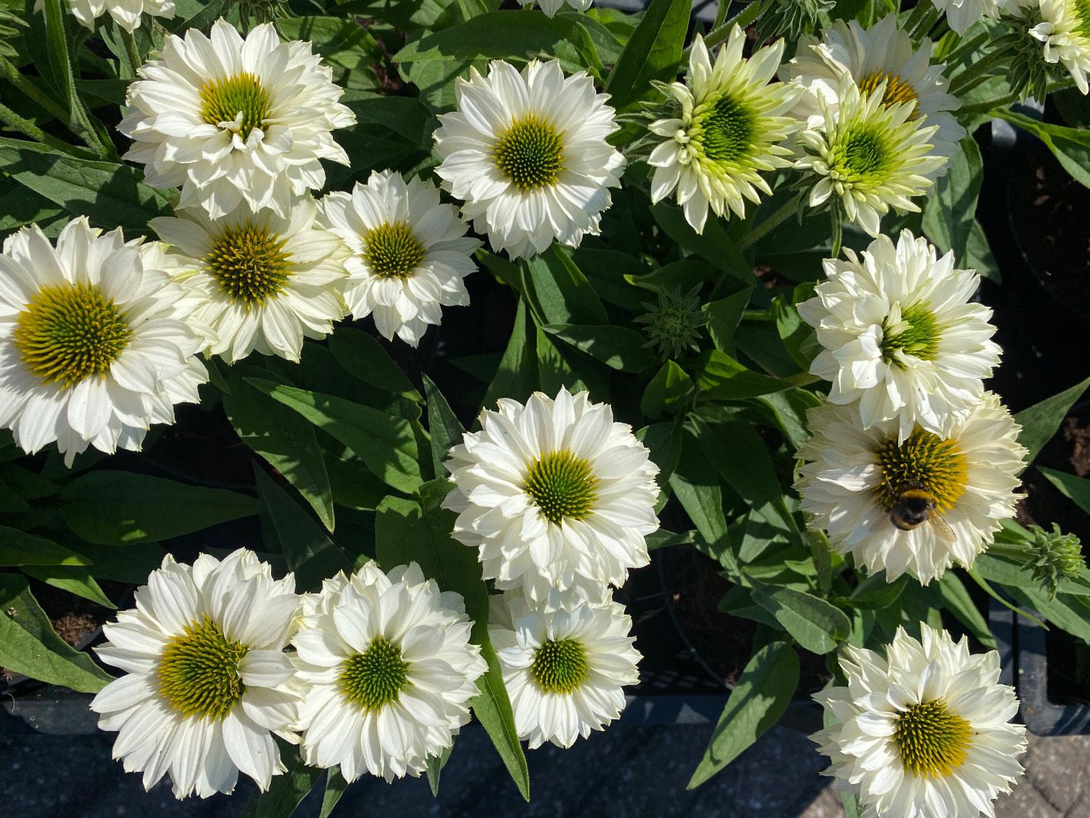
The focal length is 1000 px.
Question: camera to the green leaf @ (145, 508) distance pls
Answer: 15.4 inches

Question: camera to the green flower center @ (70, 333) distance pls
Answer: 11.8 inches

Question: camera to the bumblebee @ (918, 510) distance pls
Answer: 13.0 inches

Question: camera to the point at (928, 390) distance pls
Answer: 12.5 inches

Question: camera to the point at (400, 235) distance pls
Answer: 14.0 inches

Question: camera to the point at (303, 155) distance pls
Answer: 12.2 inches

